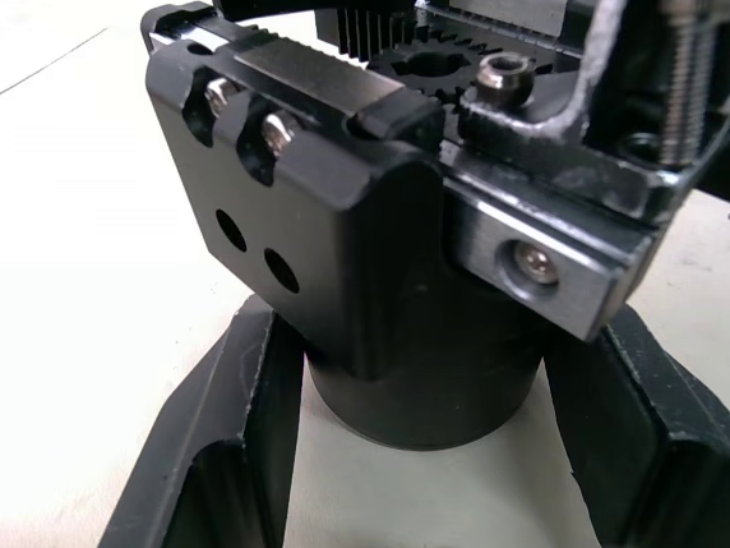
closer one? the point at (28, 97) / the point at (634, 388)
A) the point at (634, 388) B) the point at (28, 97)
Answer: A
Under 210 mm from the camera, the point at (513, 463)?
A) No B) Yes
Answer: B
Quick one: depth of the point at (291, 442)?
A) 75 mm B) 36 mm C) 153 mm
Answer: A
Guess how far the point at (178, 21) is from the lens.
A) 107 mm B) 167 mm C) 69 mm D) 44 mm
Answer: C
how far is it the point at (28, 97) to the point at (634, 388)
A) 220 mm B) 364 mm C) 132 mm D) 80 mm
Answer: A
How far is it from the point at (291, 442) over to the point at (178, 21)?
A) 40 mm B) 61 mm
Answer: B
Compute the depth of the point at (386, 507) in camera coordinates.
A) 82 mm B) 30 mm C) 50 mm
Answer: A
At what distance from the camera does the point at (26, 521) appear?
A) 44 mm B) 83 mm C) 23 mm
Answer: B
